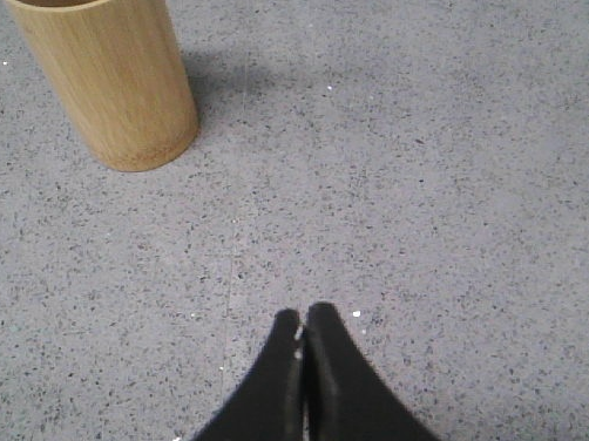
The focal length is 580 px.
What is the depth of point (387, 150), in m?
0.39
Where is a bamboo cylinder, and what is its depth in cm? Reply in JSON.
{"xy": [101, 39], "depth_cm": 29.4}
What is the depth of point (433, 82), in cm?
42.5
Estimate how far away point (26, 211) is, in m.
0.37
